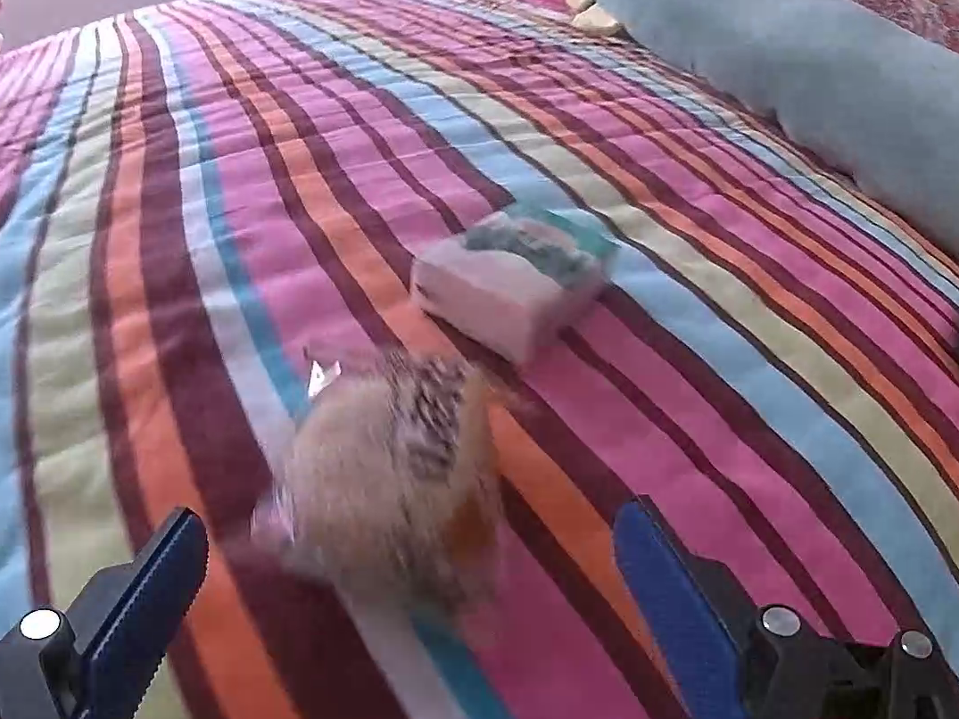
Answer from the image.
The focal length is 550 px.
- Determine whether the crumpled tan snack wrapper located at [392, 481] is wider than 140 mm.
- No.
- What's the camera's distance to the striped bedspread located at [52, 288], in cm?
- 21.4 cm.
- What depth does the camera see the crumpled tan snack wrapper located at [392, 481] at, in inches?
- 5.2 in.
